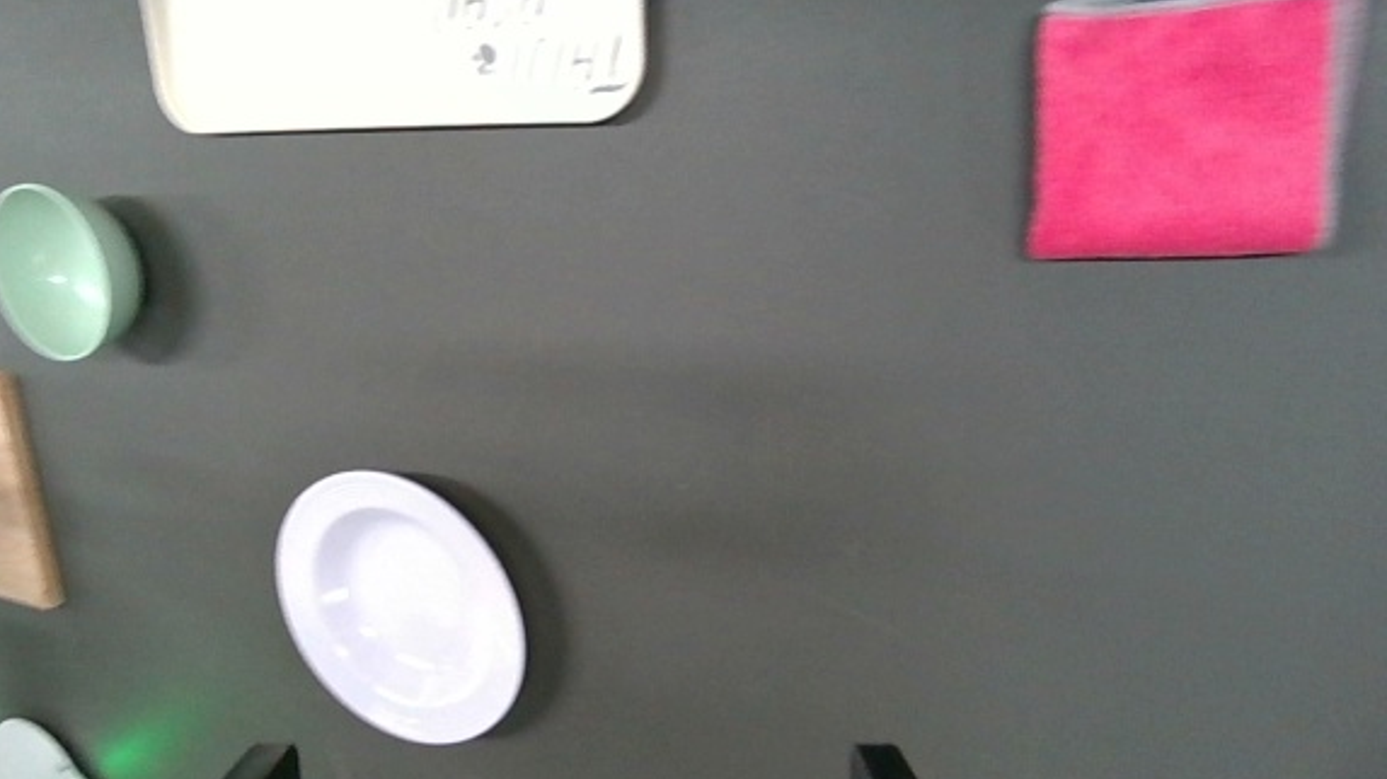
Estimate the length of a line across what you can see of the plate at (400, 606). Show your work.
Actual span: about 21.9 cm
Edges: (295, 503), (504, 712)
Apparent span = sqrt((504 - 295)^2 + (712 - 503)^2) = 296 px
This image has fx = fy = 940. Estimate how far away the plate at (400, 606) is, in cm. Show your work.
Distance = focal length * actual span / apparent span = 940 * 21.9 / 296 = 69.5 cm
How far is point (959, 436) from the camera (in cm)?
51.1
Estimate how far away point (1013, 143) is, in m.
0.458
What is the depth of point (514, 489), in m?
0.649
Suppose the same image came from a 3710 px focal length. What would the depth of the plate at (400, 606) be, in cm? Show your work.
Distance = focal length * actual span / apparent span = 3710 * 21.9 / 296 = 274.5 cm
